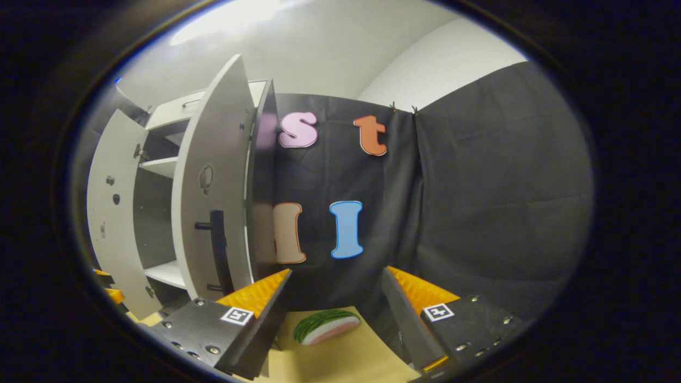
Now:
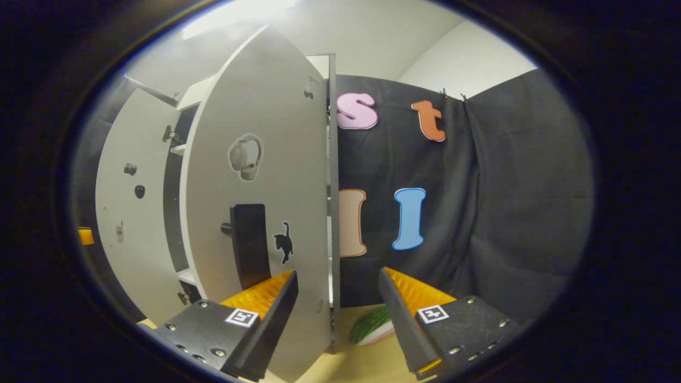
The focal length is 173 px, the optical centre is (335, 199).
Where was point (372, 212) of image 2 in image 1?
[310, 224]
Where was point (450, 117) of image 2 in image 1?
[395, 130]
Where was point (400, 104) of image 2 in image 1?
[342, 121]
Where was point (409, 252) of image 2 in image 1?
[348, 260]
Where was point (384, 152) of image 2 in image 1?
[320, 168]
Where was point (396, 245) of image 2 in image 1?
[334, 253]
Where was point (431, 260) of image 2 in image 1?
[374, 268]
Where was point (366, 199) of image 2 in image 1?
[302, 212]
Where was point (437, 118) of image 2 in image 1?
[379, 132]
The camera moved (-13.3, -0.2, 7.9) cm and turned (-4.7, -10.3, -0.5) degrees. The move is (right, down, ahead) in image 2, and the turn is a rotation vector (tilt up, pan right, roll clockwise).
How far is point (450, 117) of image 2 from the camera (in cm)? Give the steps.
Same point in image 1: (395, 130)
Lens distortion: too large to triangulate
Depth by eye ~ 72.0 cm
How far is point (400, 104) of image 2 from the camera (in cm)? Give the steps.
Same point in image 1: (342, 121)
Lens distortion: too large to triangulate
Depth by eye ~ 70.4 cm
